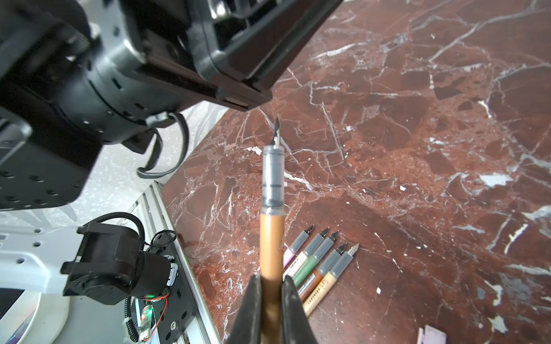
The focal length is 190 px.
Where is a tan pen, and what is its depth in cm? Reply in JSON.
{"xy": [272, 215], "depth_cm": 8.9}
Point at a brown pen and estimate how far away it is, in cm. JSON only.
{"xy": [312, 280], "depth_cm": 22.6}
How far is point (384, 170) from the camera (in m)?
0.257
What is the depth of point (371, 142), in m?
0.287
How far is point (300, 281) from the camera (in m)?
0.235
